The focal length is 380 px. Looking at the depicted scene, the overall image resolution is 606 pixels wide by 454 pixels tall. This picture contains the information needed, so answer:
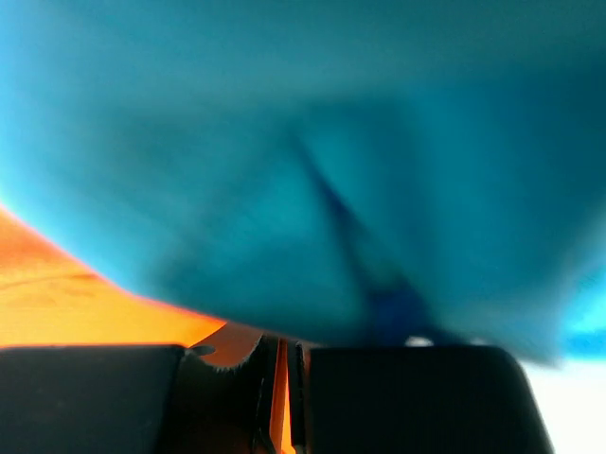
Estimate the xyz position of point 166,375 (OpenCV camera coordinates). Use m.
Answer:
(-0.012, 0.012, 0.032)

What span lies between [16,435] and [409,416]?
31 mm

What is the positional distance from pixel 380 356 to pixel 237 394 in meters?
0.025

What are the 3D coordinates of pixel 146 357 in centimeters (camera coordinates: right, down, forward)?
(-1.4, 1.1, 3.3)

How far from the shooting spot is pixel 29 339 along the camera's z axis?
0.273 meters

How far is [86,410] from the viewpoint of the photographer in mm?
30

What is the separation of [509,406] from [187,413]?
0.091ft

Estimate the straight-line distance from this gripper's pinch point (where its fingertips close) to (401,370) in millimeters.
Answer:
118

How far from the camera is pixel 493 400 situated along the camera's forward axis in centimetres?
3.0

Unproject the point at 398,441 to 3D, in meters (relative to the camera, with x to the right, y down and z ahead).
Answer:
(0.007, 0.016, 0.028)

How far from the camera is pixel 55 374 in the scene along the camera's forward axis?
0.032 meters

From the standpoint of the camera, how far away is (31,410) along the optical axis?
3.0 centimetres

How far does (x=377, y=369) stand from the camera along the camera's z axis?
0.032m

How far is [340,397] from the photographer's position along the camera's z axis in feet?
0.100

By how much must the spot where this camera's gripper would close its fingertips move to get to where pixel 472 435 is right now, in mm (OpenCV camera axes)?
(18, -4, -121)

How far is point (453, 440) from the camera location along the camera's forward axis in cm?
2.8

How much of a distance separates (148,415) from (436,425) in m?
0.023

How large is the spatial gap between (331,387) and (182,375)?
1.3 cm

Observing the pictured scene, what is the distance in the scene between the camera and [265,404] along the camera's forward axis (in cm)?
6.5
